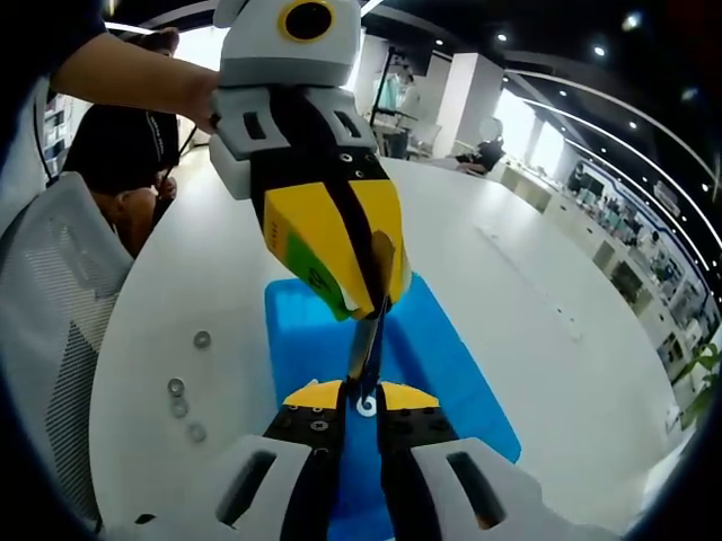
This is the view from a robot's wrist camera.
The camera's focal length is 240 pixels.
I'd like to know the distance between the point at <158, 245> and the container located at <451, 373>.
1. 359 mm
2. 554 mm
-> 1. 359 mm
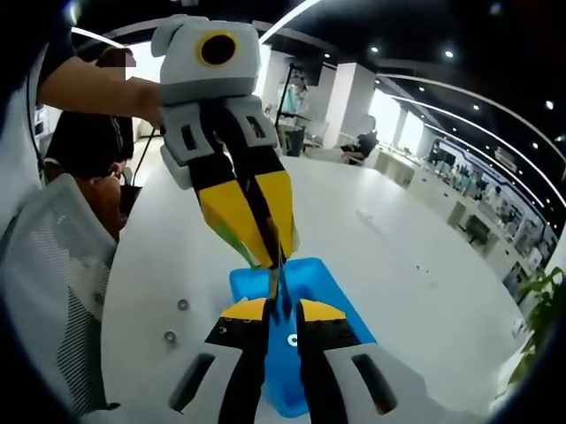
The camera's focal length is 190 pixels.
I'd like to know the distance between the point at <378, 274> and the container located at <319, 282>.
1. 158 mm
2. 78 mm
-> 1. 158 mm
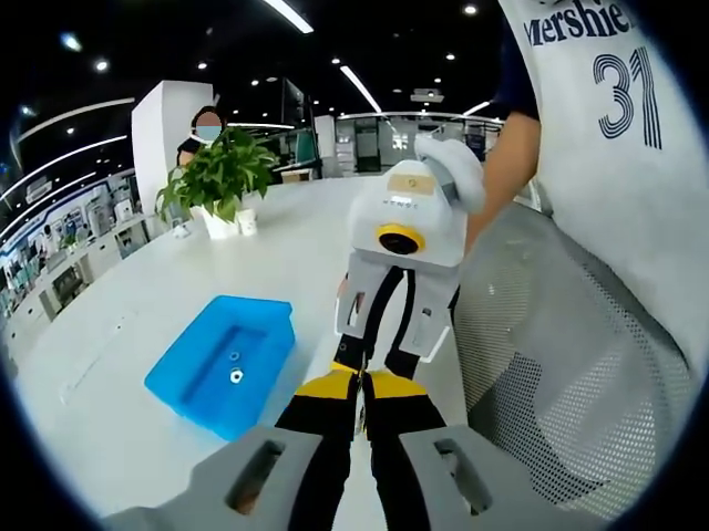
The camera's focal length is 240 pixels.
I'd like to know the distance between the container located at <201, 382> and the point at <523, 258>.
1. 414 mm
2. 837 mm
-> 1. 414 mm
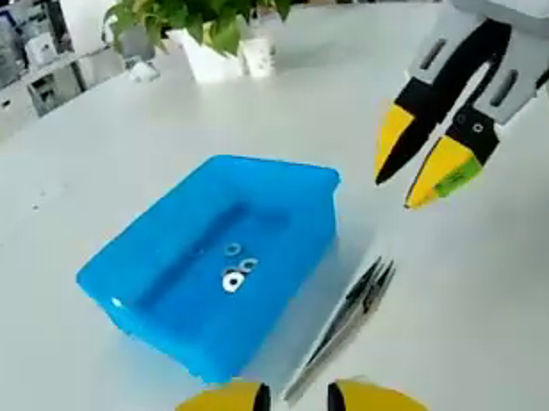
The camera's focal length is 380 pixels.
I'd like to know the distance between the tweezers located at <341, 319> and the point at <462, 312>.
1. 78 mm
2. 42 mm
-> 1. 78 mm
